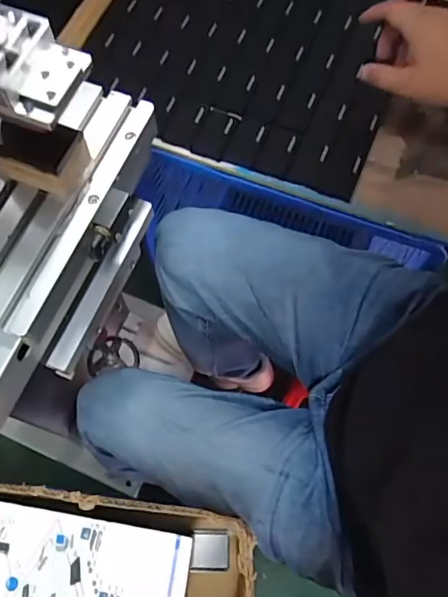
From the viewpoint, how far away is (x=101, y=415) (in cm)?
55.9

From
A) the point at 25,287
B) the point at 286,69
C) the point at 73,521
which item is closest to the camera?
the point at 25,287

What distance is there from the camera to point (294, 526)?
1.688 ft

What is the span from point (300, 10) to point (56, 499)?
0.729 m

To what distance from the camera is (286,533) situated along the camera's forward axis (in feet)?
1.712

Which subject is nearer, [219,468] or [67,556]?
[67,556]

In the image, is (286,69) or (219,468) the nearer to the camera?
(219,468)

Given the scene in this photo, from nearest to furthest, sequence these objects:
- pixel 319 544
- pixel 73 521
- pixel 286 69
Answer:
1. pixel 73 521
2. pixel 319 544
3. pixel 286 69

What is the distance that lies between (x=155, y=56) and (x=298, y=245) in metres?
0.355

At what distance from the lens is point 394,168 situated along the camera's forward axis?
2.145 feet

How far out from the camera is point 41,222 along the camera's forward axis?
409 millimetres

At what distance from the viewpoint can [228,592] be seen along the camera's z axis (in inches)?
19.81

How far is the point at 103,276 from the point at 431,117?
48.8 cm

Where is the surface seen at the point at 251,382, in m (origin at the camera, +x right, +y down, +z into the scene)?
(0.054, 0.179, 1.005)

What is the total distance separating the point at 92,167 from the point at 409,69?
1.201 feet

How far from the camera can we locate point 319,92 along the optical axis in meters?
0.693

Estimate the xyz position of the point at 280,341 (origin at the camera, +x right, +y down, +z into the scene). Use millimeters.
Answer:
(70, 59, 630)

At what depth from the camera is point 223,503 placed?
533mm

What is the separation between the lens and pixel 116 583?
40.7 cm

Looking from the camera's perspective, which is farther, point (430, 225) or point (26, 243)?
point (430, 225)

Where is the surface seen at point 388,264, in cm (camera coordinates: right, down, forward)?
(20.1, -3.8, 62.3)

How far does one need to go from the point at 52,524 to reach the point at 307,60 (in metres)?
0.665

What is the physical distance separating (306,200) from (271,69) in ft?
0.674
